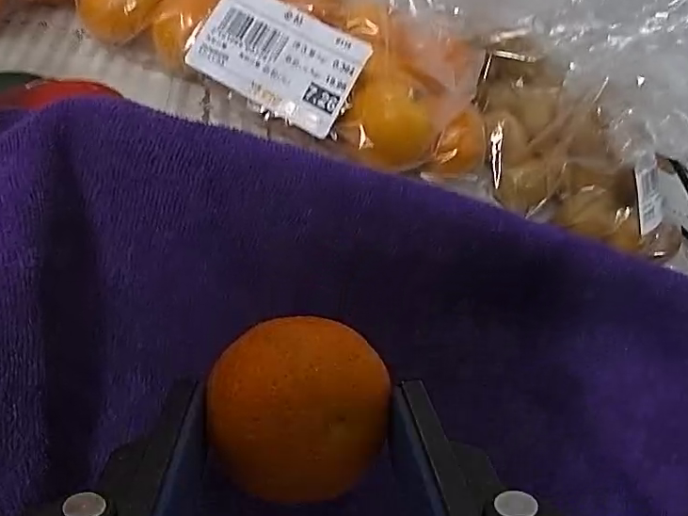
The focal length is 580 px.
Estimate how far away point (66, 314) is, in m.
0.122
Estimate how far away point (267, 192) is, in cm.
15.0
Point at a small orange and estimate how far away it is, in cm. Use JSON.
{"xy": [298, 392], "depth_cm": 11.1}
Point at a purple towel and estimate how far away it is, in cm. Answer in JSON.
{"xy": [95, 247], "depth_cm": 13.5}
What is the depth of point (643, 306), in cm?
19.4
